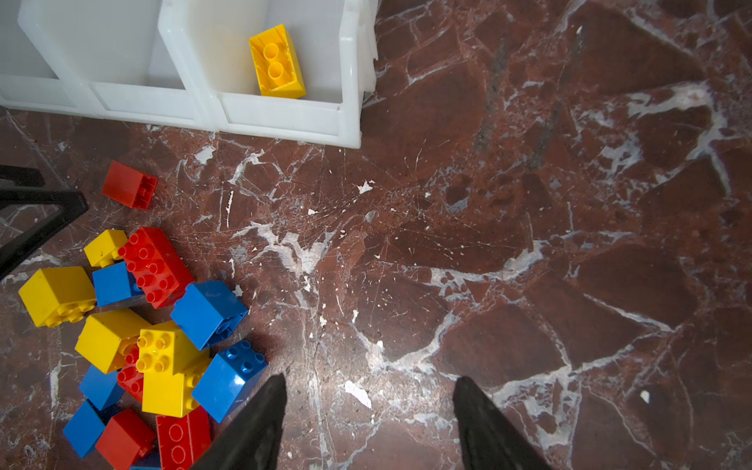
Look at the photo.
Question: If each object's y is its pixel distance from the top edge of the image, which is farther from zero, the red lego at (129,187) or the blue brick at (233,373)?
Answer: The blue brick

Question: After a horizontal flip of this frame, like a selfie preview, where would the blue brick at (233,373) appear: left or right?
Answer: Right

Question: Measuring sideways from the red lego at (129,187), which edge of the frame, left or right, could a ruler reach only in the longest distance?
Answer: Right

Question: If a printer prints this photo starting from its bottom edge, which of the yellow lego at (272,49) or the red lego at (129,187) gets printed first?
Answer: The red lego

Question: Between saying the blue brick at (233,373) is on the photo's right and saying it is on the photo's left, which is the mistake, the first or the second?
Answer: The first

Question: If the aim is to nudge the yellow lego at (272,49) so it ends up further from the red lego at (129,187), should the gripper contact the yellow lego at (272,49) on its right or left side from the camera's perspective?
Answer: Left

